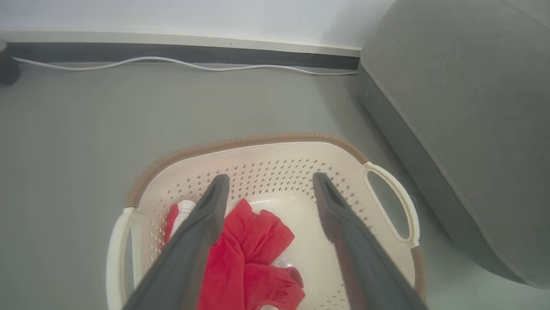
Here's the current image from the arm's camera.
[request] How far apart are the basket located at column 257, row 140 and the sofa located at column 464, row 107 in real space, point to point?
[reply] 0.341 meters
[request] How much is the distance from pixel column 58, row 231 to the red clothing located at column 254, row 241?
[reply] 0.287 meters
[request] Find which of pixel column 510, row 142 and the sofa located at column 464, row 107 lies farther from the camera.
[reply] The sofa located at column 464, row 107
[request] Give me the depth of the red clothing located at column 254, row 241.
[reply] 0.310 meters
